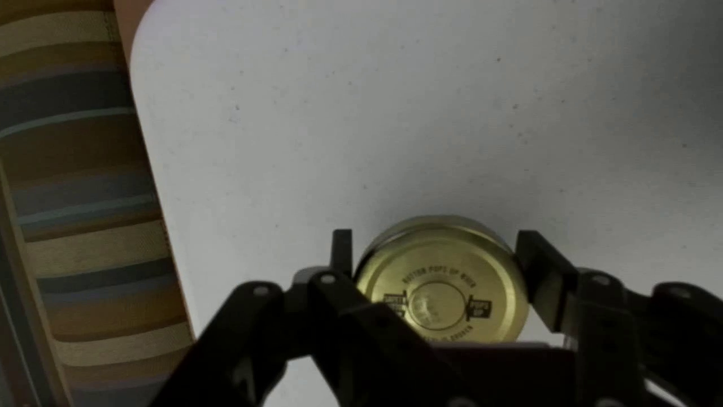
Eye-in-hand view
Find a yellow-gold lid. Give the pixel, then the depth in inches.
(440, 265), 5.9 inches
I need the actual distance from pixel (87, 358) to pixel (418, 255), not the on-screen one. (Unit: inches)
Roughly 10.2 inches in a straight line.
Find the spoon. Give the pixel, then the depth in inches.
I can't spot any spoon.
